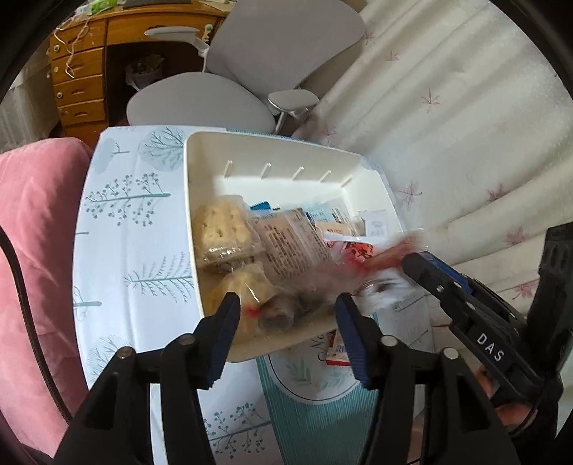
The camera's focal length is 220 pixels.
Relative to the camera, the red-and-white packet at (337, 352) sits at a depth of 29 centimeters.
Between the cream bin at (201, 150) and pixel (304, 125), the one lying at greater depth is pixel (304, 125).
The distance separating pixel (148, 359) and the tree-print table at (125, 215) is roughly 24 centimeters.
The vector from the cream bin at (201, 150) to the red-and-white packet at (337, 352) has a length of 34 centimeters.
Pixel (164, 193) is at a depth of 27 centimeters.
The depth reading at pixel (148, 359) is 6 centimeters.
